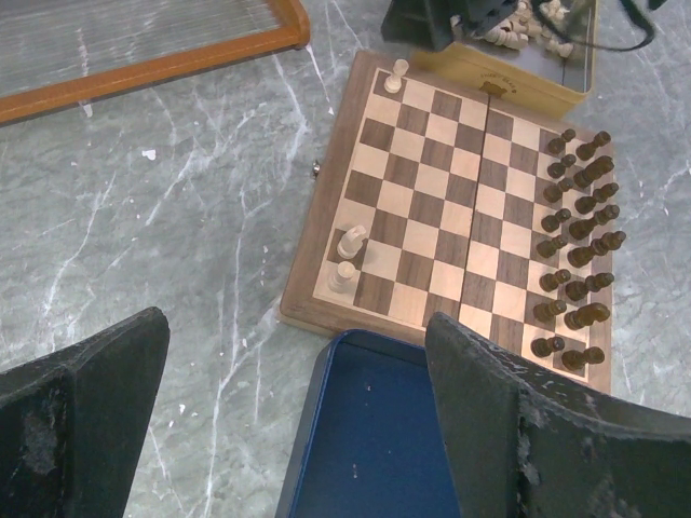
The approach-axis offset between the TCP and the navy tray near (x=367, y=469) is 2.0 cm.
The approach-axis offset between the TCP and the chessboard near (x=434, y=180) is 25.1 cm.
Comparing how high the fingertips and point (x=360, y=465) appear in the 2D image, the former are higher.
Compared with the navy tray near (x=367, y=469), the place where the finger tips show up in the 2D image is higher.
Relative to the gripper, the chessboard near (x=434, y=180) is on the right.
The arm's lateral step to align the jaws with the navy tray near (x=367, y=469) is 4.7 cm to the right.
